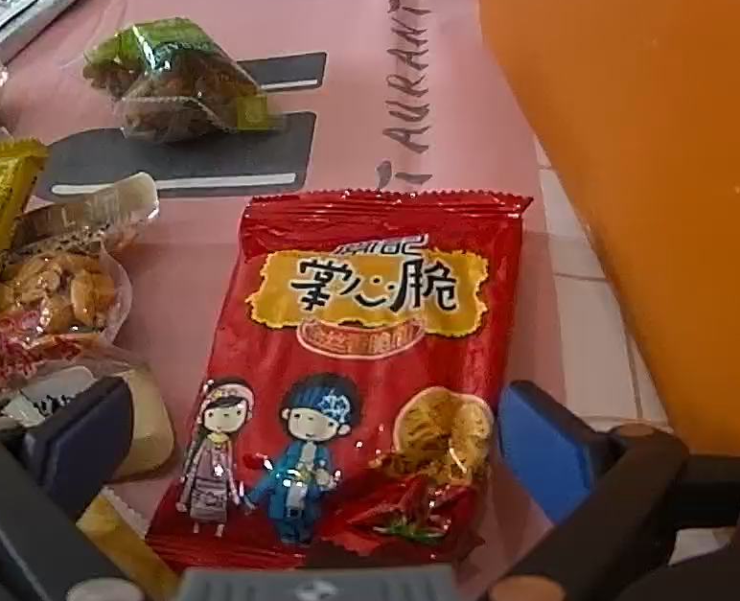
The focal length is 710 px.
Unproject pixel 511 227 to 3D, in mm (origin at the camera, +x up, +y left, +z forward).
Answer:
(20, -40, 200)

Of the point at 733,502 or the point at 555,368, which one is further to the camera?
the point at 555,368

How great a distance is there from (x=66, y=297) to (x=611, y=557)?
181 mm

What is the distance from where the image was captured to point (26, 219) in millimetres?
229

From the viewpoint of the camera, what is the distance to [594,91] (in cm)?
18.0

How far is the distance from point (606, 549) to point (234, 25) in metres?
0.30

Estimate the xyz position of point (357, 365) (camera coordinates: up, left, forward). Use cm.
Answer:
(-1.6, 0.3, 17.5)

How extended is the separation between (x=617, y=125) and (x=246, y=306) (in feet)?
0.36

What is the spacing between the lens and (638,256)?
0.18 m

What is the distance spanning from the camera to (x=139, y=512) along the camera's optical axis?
183 millimetres

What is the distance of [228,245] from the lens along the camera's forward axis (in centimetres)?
23.6

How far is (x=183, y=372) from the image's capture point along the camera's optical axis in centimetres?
20.7

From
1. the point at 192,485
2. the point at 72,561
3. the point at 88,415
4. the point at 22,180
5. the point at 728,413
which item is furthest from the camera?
the point at 22,180

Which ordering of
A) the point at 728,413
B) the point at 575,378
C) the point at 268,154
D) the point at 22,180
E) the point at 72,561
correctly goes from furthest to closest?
the point at 268,154 > the point at 22,180 > the point at 575,378 > the point at 728,413 > the point at 72,561

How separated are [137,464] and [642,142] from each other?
0.511ft

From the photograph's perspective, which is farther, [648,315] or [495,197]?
[495,197]

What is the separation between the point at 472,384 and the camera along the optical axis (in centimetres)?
16.7

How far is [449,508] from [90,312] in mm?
117

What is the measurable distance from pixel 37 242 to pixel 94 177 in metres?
0.05

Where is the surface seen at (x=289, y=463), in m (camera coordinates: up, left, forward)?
(-0.038, 0.018, 0.162)

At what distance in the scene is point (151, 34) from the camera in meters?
0.25

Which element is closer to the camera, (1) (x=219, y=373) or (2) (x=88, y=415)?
(2) (x=88, y=415)

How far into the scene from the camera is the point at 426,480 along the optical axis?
0.509ft
